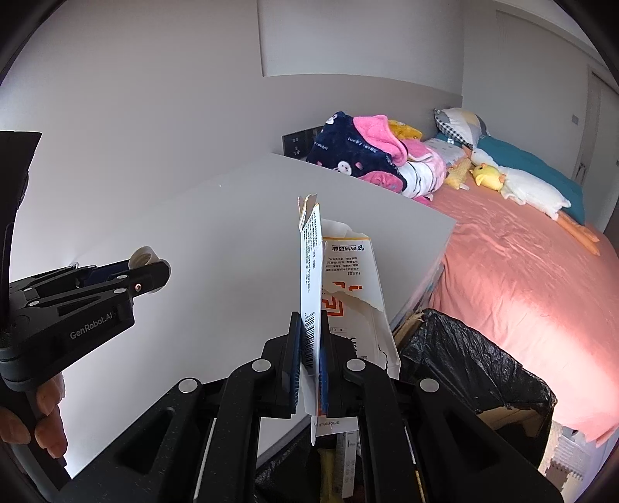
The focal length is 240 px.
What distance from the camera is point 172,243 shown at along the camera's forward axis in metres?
0.334

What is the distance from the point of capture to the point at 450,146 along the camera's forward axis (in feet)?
4.155

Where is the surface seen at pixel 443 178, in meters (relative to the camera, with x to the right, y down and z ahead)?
(0.589, -0.359, 0.884)

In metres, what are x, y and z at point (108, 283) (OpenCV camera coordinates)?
(-0.114, 0.013, 0.099)

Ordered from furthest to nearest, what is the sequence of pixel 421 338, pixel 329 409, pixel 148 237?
pixel 148 237 → pixel 421 338 → pixel 329 409

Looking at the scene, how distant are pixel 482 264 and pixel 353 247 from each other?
71.9cm

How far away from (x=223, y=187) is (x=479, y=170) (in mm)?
1362

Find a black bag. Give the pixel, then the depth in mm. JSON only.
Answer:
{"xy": [476, 379], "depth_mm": 286}

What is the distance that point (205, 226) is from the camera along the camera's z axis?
1.179 feet

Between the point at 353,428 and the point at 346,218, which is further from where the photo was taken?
the point at 346,218

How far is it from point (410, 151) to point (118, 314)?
0.889 m

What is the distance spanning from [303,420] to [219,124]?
56.7 cm

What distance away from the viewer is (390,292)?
0.824ft

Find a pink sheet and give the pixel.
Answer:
(522,271)

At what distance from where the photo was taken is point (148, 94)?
29.7 cm

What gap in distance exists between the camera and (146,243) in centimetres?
34.1

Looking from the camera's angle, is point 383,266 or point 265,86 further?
point 265,86

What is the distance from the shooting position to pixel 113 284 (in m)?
0.098

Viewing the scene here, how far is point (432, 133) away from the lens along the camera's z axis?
1.430 metres
